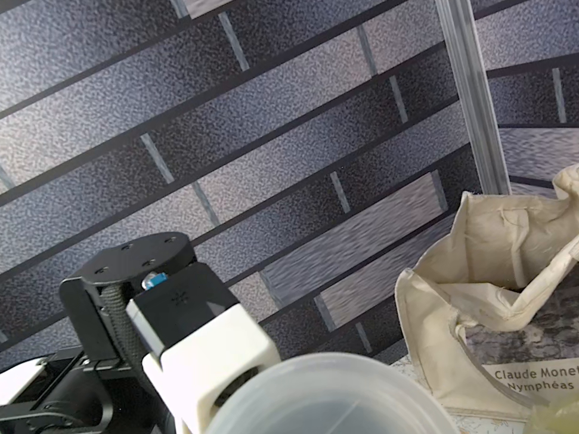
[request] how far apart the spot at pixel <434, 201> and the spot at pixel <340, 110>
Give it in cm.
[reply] 23.7 cm
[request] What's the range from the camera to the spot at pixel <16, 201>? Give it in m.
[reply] 0.590 m
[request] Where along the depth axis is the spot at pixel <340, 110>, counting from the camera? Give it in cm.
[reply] 66.2 cm
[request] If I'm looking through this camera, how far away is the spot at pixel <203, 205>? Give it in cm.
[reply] 64.2 cm
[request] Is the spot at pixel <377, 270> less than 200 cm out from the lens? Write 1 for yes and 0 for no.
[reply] 1
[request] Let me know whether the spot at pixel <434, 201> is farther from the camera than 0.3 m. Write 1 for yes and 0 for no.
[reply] 1
